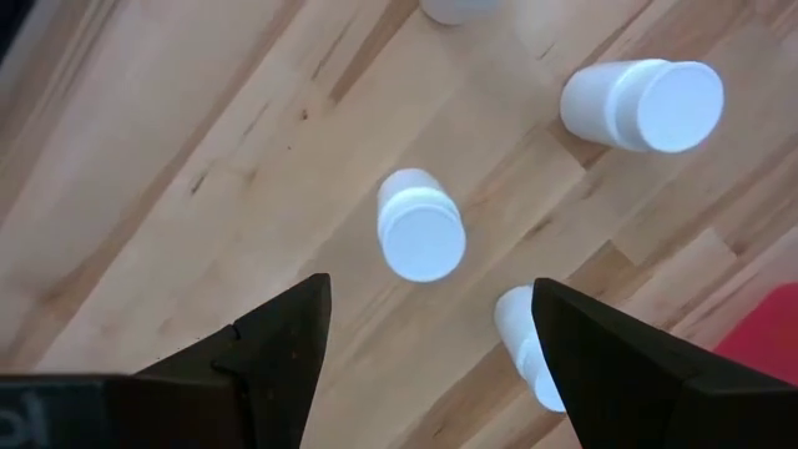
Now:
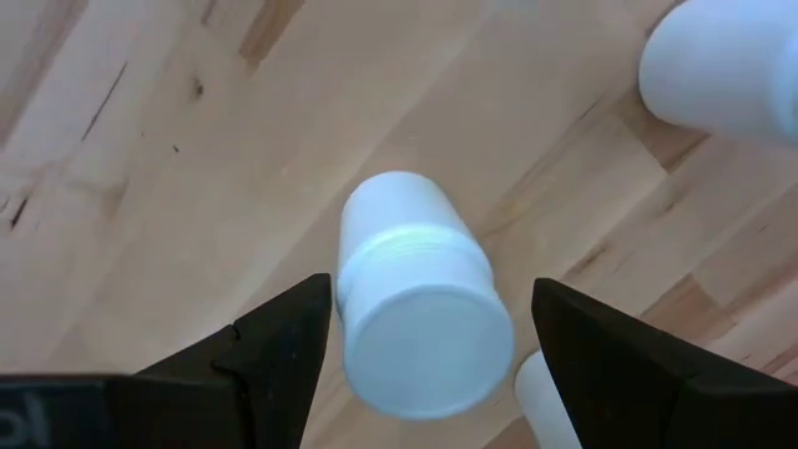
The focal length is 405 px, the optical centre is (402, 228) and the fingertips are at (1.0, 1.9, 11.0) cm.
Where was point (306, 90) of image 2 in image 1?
[363, 118]
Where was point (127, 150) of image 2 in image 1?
[262, 150]
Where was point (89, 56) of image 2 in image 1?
[250, 98]
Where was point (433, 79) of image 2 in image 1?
[435, 112]
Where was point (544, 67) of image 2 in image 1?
[501, 105]
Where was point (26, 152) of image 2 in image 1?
[208, 149]
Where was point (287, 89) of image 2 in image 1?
[353, 116]
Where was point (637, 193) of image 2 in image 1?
[568, 183]
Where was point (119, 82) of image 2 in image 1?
[263, 112]
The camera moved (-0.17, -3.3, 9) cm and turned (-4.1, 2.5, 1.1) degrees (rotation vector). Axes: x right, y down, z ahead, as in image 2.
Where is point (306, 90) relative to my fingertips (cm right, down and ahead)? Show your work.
In image 1: (363, 118)
Lens distortion: small
With the camera's turn undone = (363, 118) rotated by (4.1, -2.5, -1.1) degrees = (342, 86)
Shift in x = 342 - 306 = 36 px
Pixels from centre = 342 - 402 = -60 px
Depth = (focal length · move right - pixels from centre · move ahead) / shift = (405 · (-0.17) - (-60) · 9) / 36 = (-68.85 - (-540)) / 36 = 471.15 / 36 = 13.1 cm
Right of the camera = (x - centre x) · depth / focal length = (306 - 402) · 13.1 / 405 = -3.1 cm
Down from the camera = (y - centre y) · depth / focal length = (90 - 228) · 13.1 / 405 = -4.5 cm
From the fingertips = (right, down, depth) - fingertips = (-3.1, -4.5, 13.1) - (1.0, 1.9, 11.0) = (-4.1, -6.4, 2.1) cm
Would the fingertips close on that exact spot? no
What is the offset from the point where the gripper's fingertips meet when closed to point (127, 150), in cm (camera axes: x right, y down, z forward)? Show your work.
In image 1: (262, 150)
Lens distortion: small
With the camera's turn undone = (262, 150) rotated by (4.1, -2.5, -1.1) degrees = (238, 121)
Shift in x = 238 - 127 = 111 px
Pixels from centre = 238 - 402 = -164 px
Depth = (focal length · move right - pixels from centre · move ahead) / shift = (405 · (-0.17) - (-164) · 9) / 111 = (-68.85 - (-1476)) / 111 = 1407.15 / 111 = 12.7 cm
Right of the camera = (x - centre x) · depth / focal length = (127 - 402) · 12.7 / 405 = -8.6 cm
Down from the camera = (y - centre y) · depth / focal length = (150 - 228) · 12.7 / 405 = -2.4 cm
From the fingertips = (right, down, depth) - fingertips = (-8.6, -2.4, 12.7) - (1.0, 1.9, 11.0) = (-9.6, -4.3, 1.7) cm
Would the fingertips close on that exact spot? no
